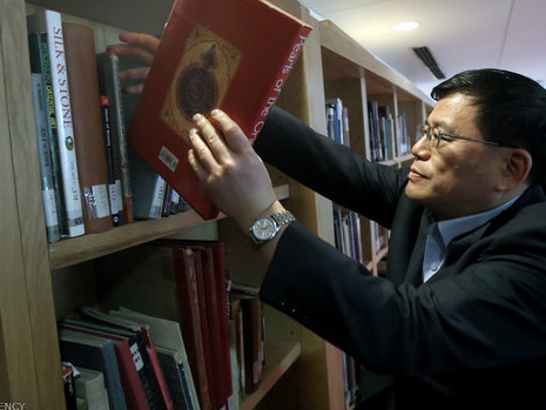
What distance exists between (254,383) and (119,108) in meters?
0.70

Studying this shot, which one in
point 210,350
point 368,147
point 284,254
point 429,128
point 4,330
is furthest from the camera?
point 368,147

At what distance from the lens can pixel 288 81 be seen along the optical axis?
1168 mm

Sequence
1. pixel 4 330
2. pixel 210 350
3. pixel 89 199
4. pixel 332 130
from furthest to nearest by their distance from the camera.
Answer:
pixel 332 130 > pixel 210 350 > pixel 89 199 > pixel 4 330

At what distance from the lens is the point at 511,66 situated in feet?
15.3

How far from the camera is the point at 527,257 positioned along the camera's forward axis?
0.78 meters

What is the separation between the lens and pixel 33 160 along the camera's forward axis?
503 mm

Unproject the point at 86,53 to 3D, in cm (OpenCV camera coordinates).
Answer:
(-26, -21, 58)

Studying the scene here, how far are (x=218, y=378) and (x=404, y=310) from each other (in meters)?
0.39

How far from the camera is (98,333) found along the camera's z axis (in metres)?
0.67

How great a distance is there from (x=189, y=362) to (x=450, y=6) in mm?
2344

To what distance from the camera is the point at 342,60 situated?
151cm

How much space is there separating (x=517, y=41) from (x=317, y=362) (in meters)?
3.27

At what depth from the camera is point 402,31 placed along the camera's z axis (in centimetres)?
276

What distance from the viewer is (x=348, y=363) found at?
70.6 inches

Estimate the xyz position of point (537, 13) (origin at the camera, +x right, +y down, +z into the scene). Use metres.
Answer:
(1.59, -1.16, 2.61)

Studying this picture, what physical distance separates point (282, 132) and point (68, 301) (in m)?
0.62

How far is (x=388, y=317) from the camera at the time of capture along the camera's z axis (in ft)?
2.32

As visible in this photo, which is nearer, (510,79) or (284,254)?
(284,254)

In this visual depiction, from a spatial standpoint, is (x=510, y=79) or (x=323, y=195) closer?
(x=510, y=79)

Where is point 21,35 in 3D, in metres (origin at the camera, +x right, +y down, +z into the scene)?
(-0.29, -0.20, 0.48)

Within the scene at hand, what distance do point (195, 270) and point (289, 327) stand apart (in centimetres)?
54

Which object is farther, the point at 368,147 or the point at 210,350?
the point at 368,147
